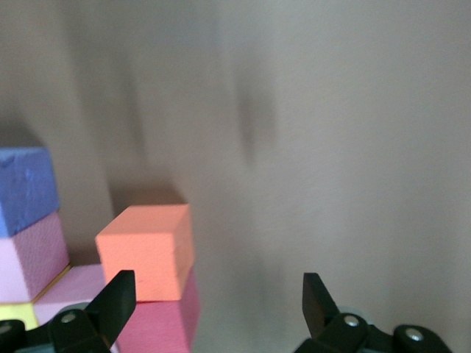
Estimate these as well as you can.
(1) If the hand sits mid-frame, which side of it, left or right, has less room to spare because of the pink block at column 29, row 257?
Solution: left
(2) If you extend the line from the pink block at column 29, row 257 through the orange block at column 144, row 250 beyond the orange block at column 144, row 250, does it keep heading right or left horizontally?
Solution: right
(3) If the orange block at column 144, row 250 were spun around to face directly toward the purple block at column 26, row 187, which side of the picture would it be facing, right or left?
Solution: left
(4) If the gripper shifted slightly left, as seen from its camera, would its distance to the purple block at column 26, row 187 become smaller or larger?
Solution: smaller
